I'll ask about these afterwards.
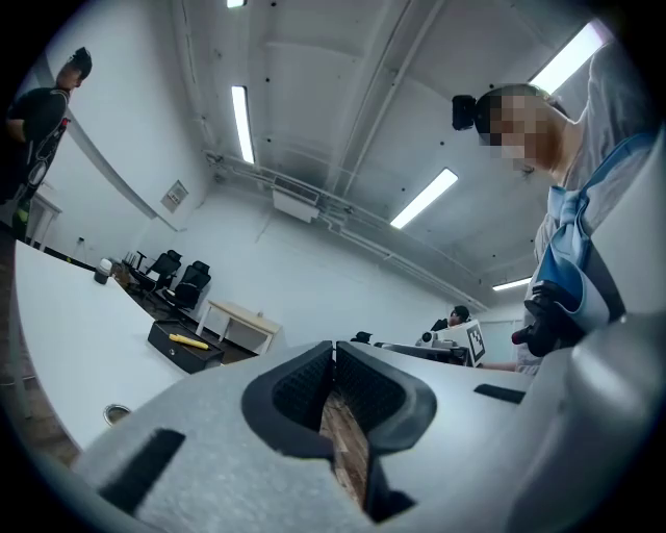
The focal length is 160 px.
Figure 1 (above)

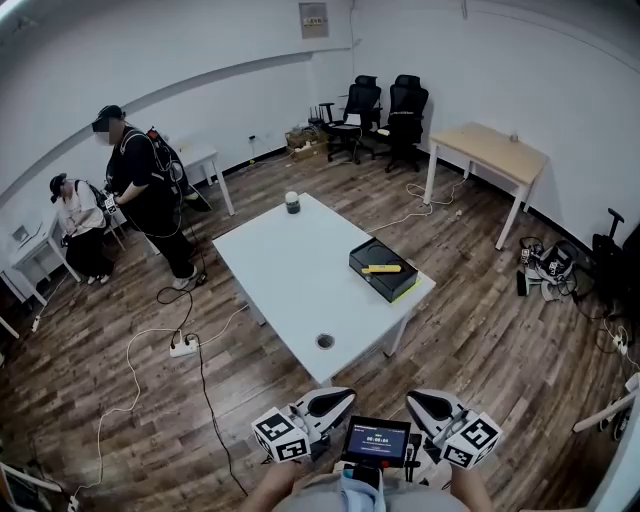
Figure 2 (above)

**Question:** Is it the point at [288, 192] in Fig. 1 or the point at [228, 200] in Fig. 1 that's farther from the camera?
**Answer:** The point at [228, 200] in Fig. 1.

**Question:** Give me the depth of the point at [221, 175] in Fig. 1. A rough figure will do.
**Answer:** Approximately 3.1 m.

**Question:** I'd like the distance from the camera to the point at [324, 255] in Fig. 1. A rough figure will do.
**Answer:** Approximately 3.4 m.

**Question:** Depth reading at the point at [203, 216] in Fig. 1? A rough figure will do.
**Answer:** Approximately 2.9 m.

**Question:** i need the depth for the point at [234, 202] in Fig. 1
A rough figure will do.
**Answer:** Approximately 3.2 m.

